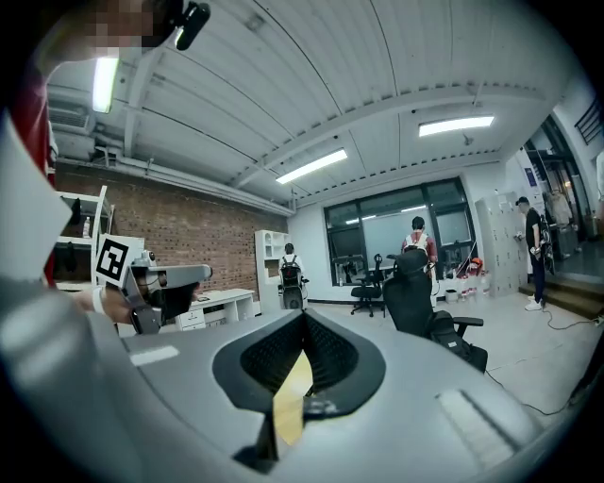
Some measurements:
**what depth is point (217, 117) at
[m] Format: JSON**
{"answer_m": 1.19}

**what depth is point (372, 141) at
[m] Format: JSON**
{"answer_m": 1.85}

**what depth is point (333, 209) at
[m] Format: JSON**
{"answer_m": 3.85}

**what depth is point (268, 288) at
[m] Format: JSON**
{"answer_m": 2.75}

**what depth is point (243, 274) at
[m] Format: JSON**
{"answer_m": 2.70}

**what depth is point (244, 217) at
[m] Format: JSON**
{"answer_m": 2.95}

